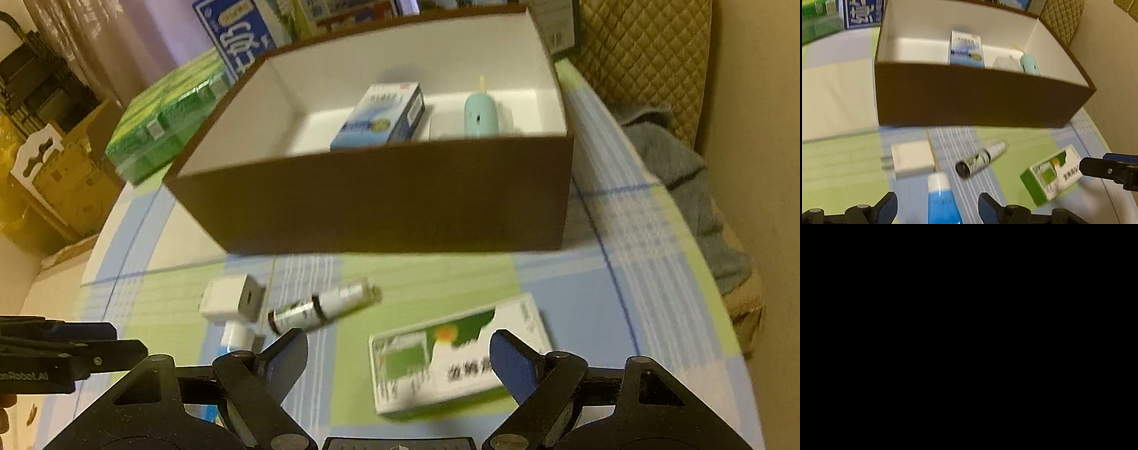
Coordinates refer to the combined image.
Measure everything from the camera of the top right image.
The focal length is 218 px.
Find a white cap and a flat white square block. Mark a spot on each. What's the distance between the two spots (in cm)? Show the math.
White cap: pixel (938, 183), depth ≈ 25.6 cm
Flat white square block: pixel (912, 159), depth ≈ 26.9 cm
Gap across the image ≈ 4.2 cm
Depth gap = 26.9 - 25.6 = 1.3 cm
Total distance = √(gap across the image² + depth gap²) = √(4.2² + 1.3²) = 4.4 cm
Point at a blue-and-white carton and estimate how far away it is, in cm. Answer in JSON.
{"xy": [966, 49], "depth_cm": 38.7}
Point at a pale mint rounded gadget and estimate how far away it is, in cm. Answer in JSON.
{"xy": [1029, 64], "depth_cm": 36.4}
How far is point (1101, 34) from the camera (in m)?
0.652
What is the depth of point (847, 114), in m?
0.317
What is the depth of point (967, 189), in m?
0.286
